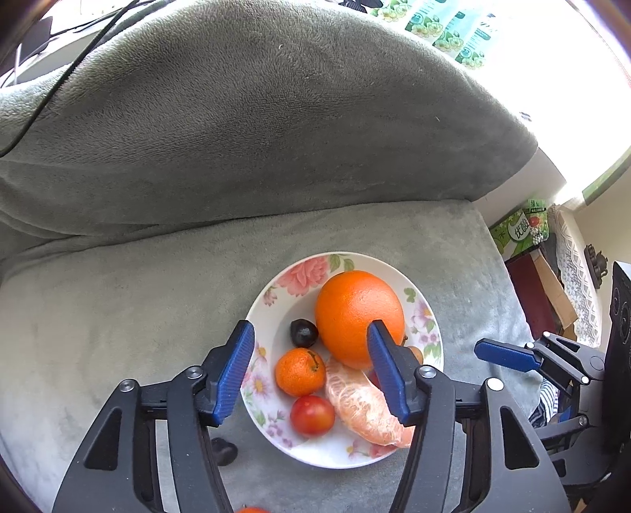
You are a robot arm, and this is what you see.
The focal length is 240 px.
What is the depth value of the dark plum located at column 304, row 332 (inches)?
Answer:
6.9
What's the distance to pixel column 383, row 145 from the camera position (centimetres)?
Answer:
19.2
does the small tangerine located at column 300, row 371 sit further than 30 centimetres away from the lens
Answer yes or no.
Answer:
No.
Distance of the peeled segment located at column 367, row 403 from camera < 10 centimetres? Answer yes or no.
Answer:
No.
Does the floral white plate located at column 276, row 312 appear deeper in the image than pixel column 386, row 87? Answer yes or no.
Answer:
Yes.
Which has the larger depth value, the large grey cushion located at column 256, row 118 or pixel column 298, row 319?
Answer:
pixel column 298, row 319
